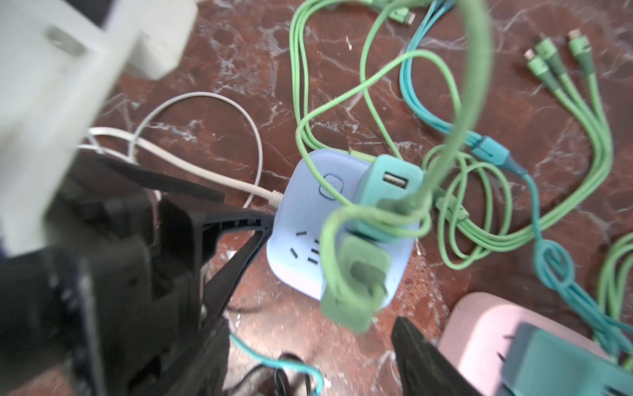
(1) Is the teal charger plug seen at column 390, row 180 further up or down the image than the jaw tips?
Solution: Up.
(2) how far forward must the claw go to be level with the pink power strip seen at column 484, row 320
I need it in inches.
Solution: About 1.5 in.
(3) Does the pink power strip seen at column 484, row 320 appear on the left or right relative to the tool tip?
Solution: Right.
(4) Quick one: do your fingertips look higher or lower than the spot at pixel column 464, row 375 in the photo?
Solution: Higher.
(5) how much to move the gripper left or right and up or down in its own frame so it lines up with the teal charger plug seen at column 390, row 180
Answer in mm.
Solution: 43 mm right / 44 mm up.
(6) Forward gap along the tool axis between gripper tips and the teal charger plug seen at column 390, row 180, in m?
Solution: About 0.044 m.
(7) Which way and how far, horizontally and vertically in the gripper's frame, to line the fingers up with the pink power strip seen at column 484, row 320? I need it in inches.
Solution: 4.9 in right / 2.0 in down.
